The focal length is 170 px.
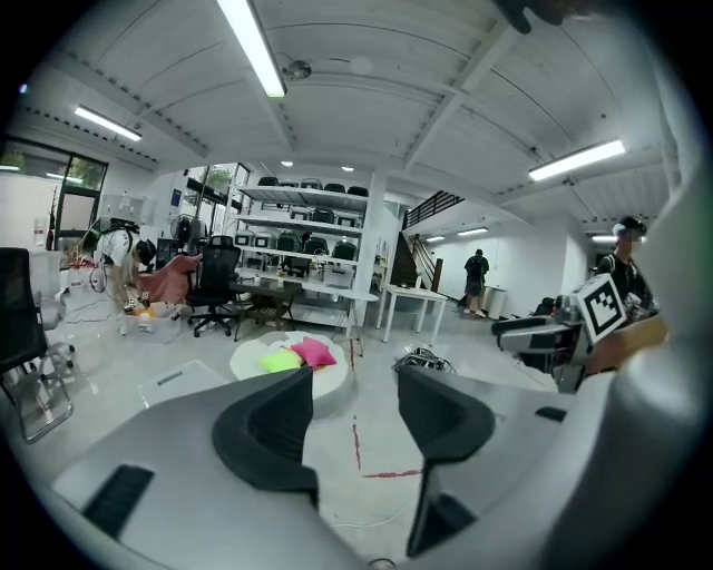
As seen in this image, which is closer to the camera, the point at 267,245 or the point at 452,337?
the point at 267,245

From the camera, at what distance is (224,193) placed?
17.570ft

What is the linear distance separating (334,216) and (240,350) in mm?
1988

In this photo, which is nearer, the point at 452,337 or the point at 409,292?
the point at 409,292

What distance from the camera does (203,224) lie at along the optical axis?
420.2cm

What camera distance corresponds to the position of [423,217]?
6.307 meters

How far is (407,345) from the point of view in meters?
2.290

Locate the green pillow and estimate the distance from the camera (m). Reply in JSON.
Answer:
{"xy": [281, 360], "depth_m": 1.034}

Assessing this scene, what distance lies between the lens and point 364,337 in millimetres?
2339

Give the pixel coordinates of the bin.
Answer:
[179, 382]

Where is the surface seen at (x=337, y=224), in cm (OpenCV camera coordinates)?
(-25.7, -81.5, 224.5)

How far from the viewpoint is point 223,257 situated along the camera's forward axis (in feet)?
6.153

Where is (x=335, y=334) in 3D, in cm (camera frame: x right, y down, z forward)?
(-27.6, 72.4, 229.2)

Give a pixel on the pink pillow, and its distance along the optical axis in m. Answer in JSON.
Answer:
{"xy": [318, 353], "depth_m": 1.174}

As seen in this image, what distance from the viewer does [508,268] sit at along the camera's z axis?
11.416 ft

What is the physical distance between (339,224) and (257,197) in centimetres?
154.9

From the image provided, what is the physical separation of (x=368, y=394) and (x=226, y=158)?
4355 millimetres

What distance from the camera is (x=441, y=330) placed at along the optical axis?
120.66 inches

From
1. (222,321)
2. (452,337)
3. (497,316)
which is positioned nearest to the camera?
(222,321)

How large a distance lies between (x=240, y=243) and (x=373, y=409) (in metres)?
2.675
